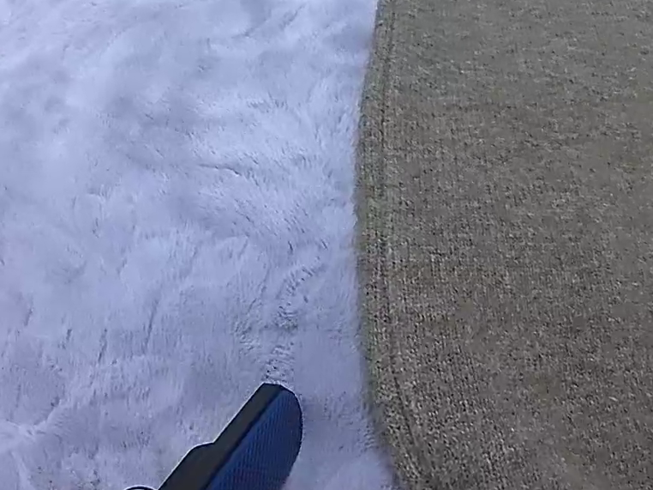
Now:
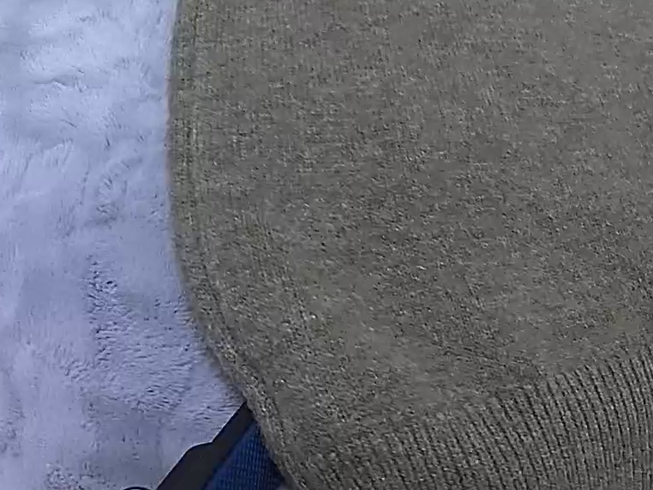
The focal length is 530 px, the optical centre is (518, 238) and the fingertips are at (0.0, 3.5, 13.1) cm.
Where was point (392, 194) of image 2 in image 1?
[589, 324]
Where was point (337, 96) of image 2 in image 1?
[534, 219]
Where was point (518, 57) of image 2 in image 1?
out of view
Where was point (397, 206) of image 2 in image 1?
[593, 336]
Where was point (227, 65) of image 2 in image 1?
[420, 177]
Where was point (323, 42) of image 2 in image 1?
[516, 159]
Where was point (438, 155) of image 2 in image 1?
[632, 286]
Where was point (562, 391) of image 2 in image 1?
out of view
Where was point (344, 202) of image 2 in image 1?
[541, 330]
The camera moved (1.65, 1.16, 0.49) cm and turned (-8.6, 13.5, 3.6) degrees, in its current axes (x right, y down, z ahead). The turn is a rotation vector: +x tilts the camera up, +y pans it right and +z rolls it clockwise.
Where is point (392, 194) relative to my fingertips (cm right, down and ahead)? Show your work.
Match in image 1: (589, 324)
Lens distortion: small
Corrected for the turn = (589, 324) rotated by (8.6, -13.5, -3.6) degrees = (466, 243)
Parallax in x = 466 - 392 = 74 px
Pixels from centre = 466 - 518 = -52 px
Depth = (focal length * move right - pixels from centre * move ahead) / parallax = (530 * 1.65 - (-52) * 0.49) / 74 = (874.5 - (-25.48)) / 74 = 899.98 / 74 = 12.2 cm
Right of the camera = (x - centre x) * depth / focal length = (392 - 518) * 12.2 / 530 = -2.9 cm
Down from the camera = (y - centre y) * depth / focal length = (194 - 238) * 12.2 / 530 = -1.0 cm
From the fingertips = (right, down, depth) - fingertips = (-2.9, -1.0, 12.2) - (0.0, 3.5, 13.1) = (-2.9, -4.5, -0.9) cm
If I closed now, would that point be between the fingertips? no
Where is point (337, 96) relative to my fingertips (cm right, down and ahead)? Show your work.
Match in image 1: (534, 219)
Lens distortion: too large to triangulate
Estimated depth ≈ 12.1 cm
Right of the camera ≈ -4.5 cm
Down from the camera ≈ -3.5 cm
From the fingertips = (right, down, depth) - fingertips = (-4.5, -3.5, 12.1) - (0.0, 3.5, 13.1) = (-4.5, -7.0, -1.0) cm
If I closed now, would that point be between the fingertips? no
